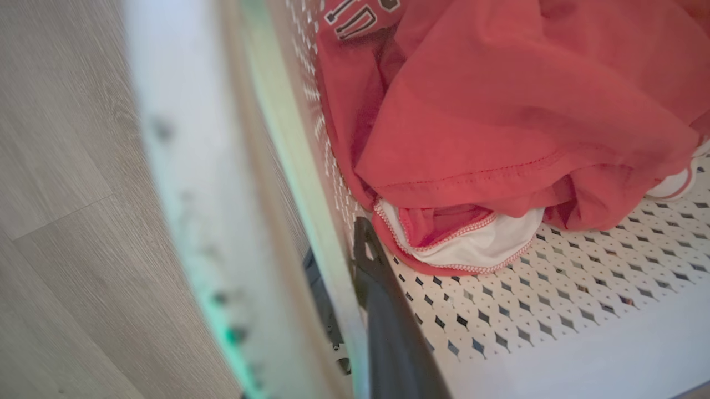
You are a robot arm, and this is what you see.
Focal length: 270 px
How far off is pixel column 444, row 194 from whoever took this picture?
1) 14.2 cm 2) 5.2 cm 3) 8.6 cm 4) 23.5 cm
1) 14.2 cm
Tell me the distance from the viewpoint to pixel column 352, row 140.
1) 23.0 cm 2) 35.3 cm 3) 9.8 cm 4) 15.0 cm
4) 15.0 cm
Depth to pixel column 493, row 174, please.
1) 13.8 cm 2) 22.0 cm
1) 13.8 cm
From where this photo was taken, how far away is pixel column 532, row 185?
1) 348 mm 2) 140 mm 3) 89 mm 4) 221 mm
2) 140 mm
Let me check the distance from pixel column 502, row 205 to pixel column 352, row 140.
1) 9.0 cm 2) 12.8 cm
1) 9.0 cm
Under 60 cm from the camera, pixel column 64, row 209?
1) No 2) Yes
2) Yes
